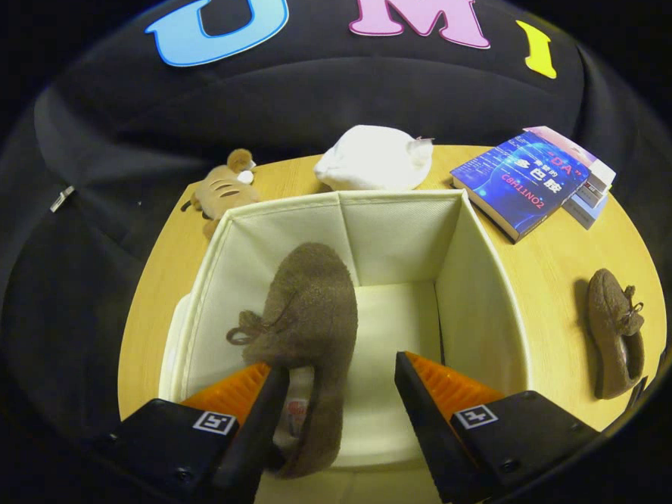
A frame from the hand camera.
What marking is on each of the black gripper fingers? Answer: A small black-and-white square tag
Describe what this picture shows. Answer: A gripper with two black and orange fingers reaches over a cream fabric bin holding a brown shoe, on a wooden table with another brown shoe, a plush toy, a white cloth-like item and a blue book.
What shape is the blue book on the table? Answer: Rectangular
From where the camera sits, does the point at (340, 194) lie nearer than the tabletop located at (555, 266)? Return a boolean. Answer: true
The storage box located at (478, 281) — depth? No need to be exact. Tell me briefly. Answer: Approximately 154 millimetres.
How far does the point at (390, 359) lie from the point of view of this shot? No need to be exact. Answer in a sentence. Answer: The camera is 248 millimetres from the point at (390, 359).
